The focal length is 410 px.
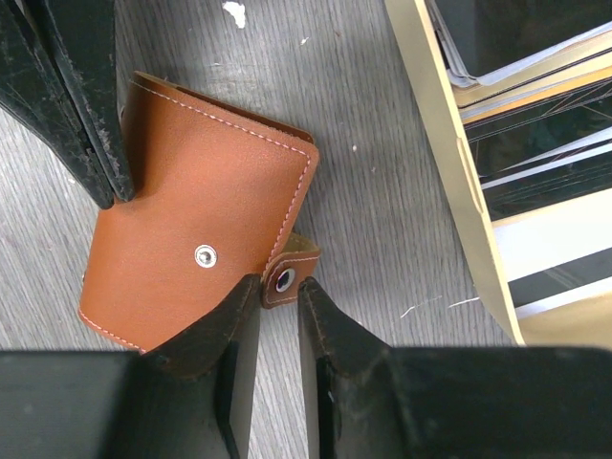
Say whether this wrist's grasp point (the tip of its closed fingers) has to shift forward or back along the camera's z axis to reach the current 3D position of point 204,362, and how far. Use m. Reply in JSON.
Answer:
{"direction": "back", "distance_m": 0.077}

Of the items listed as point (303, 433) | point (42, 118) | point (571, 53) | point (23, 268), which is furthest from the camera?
point (303, 433)

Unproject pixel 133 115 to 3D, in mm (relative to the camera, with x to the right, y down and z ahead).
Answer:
(-62, -41, 145)

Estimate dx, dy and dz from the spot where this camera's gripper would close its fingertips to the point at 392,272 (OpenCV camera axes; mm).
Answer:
(48, -1, 34)

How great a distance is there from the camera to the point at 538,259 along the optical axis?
0.550 ft

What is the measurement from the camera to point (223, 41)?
155 millimetres

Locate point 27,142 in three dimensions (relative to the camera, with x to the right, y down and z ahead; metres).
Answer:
(-0.116, -0.036, 0.165)

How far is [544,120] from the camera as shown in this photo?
0.140 metres

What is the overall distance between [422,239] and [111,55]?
134 mm

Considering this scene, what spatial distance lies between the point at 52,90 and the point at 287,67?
0.279 feet

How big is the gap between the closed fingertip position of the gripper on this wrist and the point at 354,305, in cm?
5.3

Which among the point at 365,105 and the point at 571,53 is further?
the point at 365,105

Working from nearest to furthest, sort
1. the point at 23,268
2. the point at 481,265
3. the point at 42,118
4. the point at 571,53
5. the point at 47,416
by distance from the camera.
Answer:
the point at 47,416, the point at 42,118, the point at 571,53, the point at 481,265, the point at 23,268

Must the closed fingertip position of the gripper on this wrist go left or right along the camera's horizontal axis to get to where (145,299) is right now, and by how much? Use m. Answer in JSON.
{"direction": "left", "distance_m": 0.052}

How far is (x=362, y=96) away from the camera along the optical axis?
0.530ft

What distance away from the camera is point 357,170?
0.558ft

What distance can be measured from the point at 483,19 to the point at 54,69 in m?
0.116

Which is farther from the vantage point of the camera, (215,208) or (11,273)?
(11,273)

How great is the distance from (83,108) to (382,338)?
151 mm

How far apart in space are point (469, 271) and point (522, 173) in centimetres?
5.2

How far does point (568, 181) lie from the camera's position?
14.9 cm

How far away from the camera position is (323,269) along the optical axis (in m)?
0.183

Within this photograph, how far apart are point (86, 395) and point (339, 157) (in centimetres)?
14.7

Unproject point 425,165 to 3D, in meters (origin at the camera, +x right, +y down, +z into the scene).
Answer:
(0.048, -0.026, 0.170)

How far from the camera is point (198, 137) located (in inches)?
5.60

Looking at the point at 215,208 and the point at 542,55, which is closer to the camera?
the point at 542,55

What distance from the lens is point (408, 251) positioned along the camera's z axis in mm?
180
